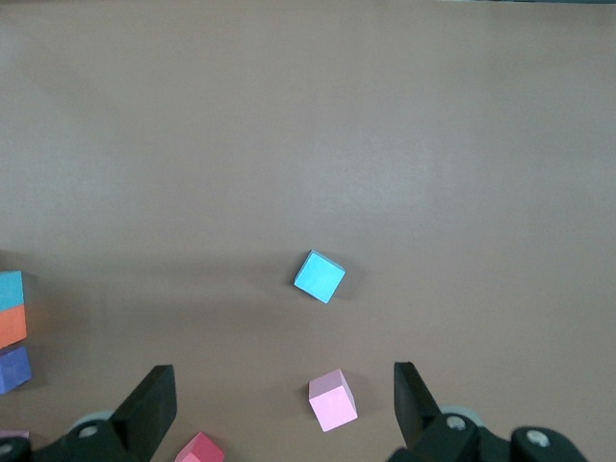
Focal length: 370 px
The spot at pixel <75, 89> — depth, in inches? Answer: 24.6
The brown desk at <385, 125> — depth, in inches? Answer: 24.7
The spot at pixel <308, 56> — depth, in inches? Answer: 24.5
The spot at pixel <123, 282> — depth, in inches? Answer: 25.3
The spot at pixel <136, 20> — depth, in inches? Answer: 24.4
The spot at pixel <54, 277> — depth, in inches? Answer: 25.2
